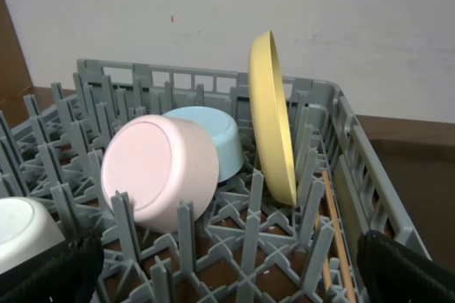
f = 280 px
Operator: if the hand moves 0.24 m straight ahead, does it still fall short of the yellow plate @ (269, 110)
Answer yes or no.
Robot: No.
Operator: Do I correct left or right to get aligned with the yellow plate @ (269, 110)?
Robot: The yellow plate @ (269, 110)? right.
